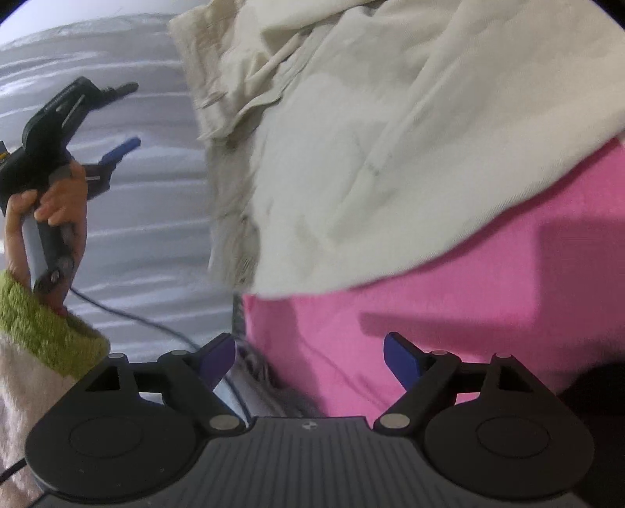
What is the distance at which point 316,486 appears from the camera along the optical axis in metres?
0.038

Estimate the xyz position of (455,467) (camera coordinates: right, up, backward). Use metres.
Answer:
(0.025, -0.035, -0.039)

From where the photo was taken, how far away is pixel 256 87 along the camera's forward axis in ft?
0.814

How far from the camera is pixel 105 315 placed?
0.962m

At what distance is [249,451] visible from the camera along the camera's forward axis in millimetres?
47

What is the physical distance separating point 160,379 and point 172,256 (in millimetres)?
1150

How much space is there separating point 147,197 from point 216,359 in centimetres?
111.3

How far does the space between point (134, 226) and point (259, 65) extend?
97.2 cm

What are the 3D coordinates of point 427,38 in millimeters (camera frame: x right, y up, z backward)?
(58, 118, -105)

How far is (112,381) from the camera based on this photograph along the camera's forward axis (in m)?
0.070

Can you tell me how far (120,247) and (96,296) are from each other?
234 mm

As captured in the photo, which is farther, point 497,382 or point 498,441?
point 497,382

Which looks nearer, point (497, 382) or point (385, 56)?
point (497, 382)

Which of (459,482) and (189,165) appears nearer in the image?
(459,482)

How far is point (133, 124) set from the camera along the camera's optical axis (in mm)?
879

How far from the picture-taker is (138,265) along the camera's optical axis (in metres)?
1.023

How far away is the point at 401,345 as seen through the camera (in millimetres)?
112

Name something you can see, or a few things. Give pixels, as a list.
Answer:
- beige trousers [390,136]
- pink bedspread [488,312]
